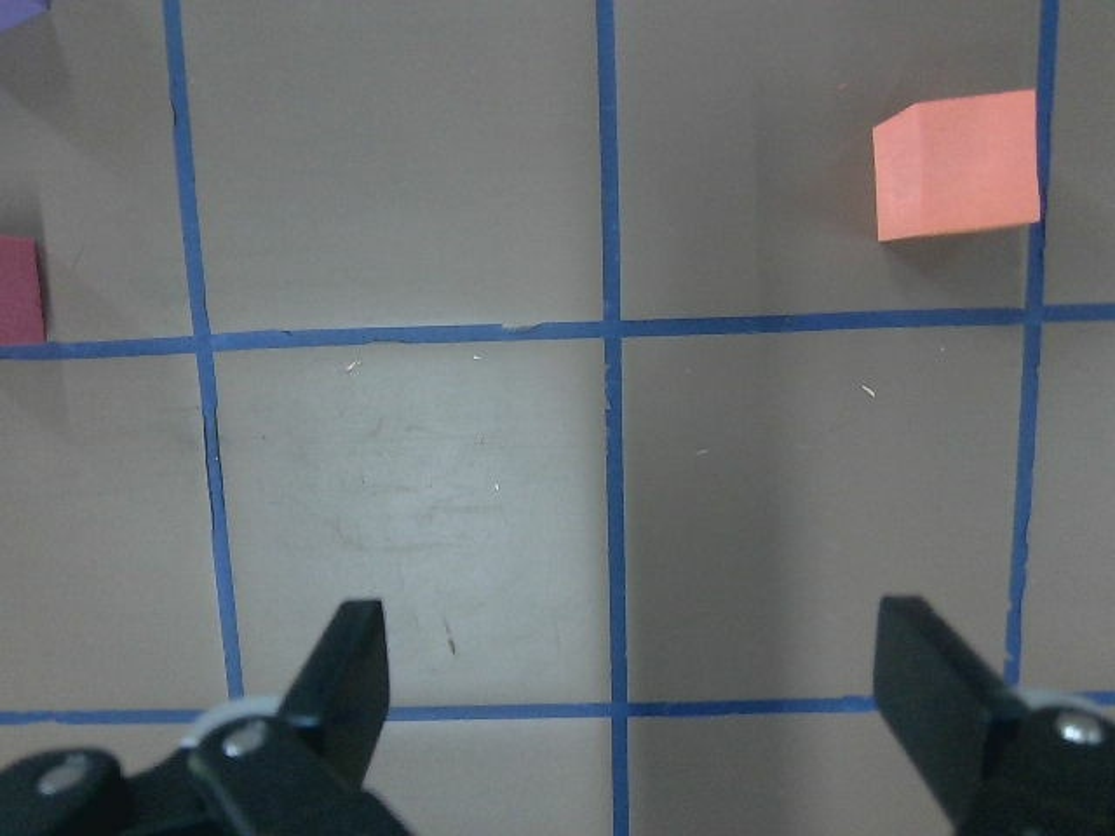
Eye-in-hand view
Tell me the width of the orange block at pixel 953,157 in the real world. Approx. 7.7 centimeters.
